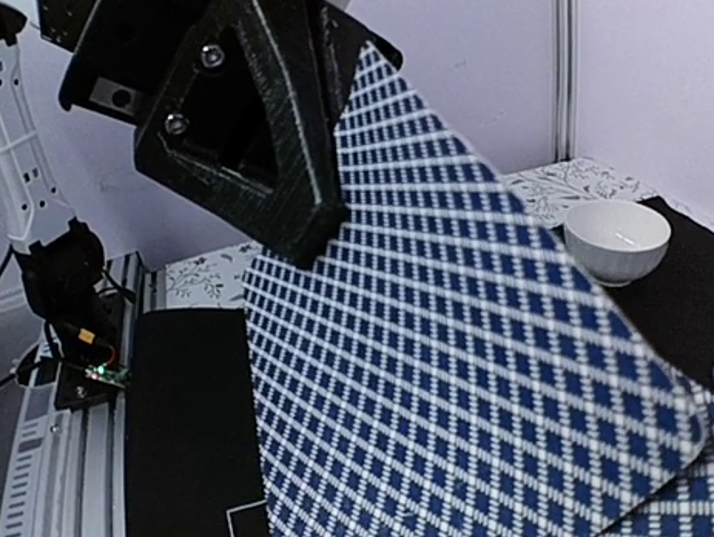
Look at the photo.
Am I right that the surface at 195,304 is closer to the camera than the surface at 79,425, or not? no
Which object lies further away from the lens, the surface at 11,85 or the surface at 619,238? surface at 619,238
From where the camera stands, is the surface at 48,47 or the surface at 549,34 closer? surface at 48,47
